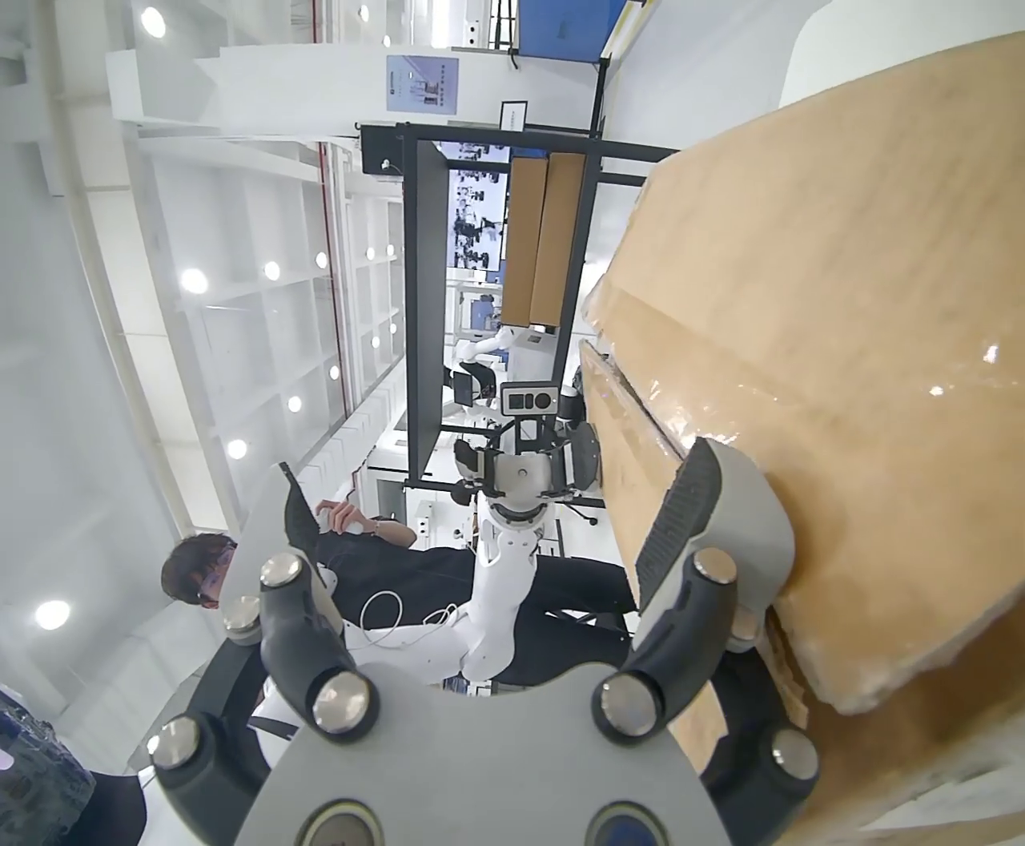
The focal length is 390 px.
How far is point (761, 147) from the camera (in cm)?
14.3
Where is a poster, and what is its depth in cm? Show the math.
Position in the image: (421, 83)
Edges: (420, 112), (422, 56)
Apparent size = sqrt((422 - 420)**2 + (112 - 56)**2) = 56 px
True size ~ 40.4 cm
Depth = focal length * true size / apparent size = 390 * 40.4 / 56 = 281.4 cm
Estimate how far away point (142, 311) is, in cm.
314.7
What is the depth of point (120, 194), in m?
2.830
